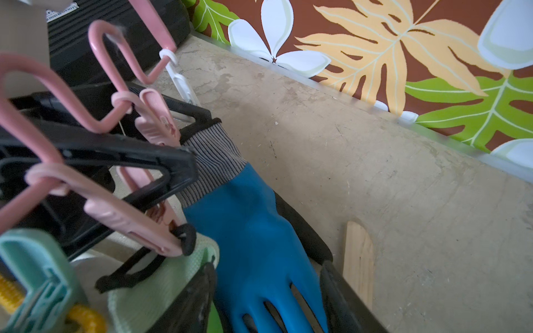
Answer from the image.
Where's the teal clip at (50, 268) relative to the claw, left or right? left
